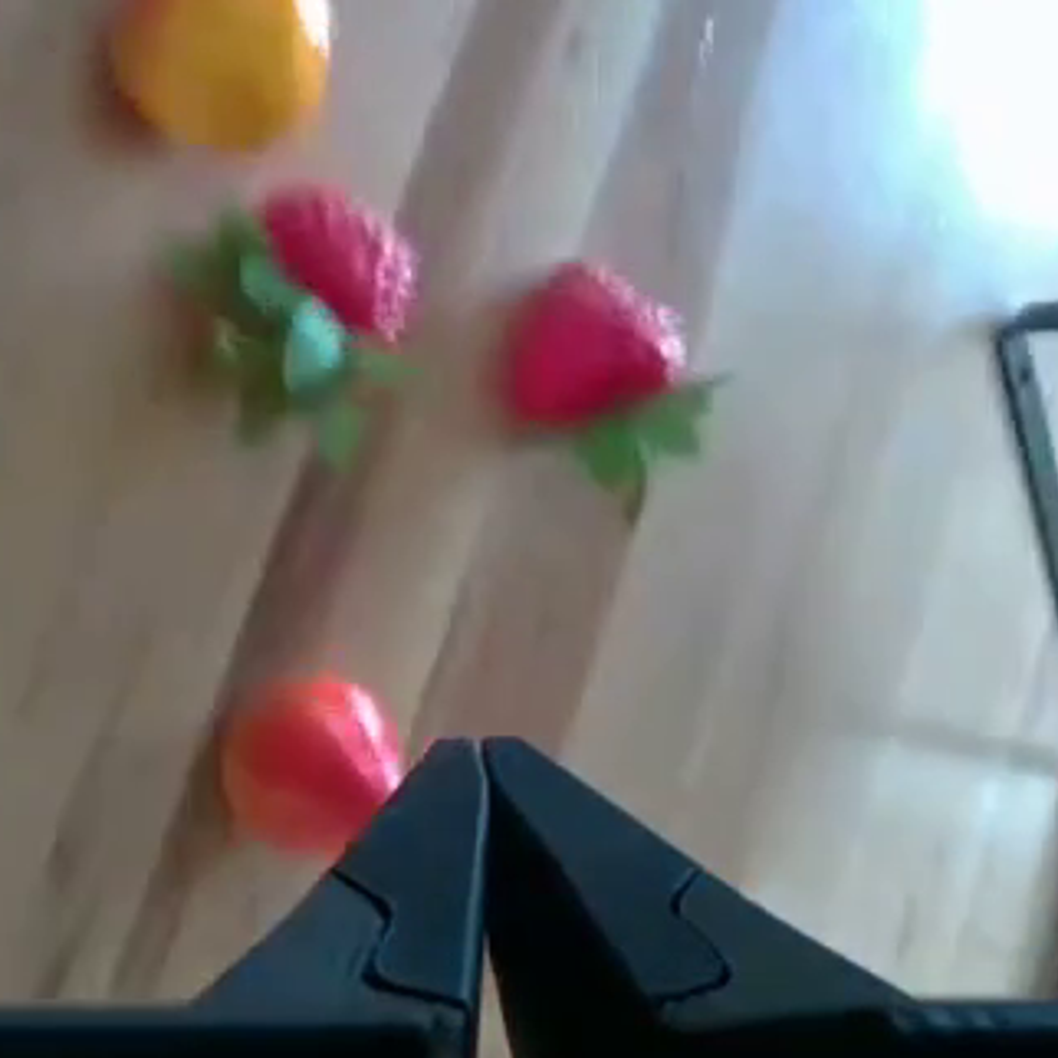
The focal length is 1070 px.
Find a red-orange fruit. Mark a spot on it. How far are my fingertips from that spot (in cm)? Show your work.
Where the fingertips would meet: at (495, 771), depth ≈ 10.9 cm
Red-orange fruit: at (307, 754), depth ≈ 17.4 cm
Ahead = object depth - fingertip depth = 17.4 - 10.9 = 6.5 cm
Right of the fingertips ≈ -2.4 cm
Down from the fingertips ≈ 0.8 cm
Distance = √(ahead² + right² + down²) = √(6.5² + (-2.4)² + 0.8²) = 7.0 cm
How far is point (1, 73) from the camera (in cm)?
15.2
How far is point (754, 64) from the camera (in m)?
0.249
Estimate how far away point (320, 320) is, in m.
0.153
